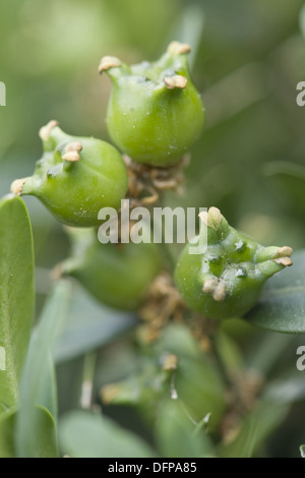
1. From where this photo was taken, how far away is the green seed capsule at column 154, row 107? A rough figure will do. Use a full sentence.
Measured from the camera, the green seed capsule at column 154, row 107 is 0.07m away.
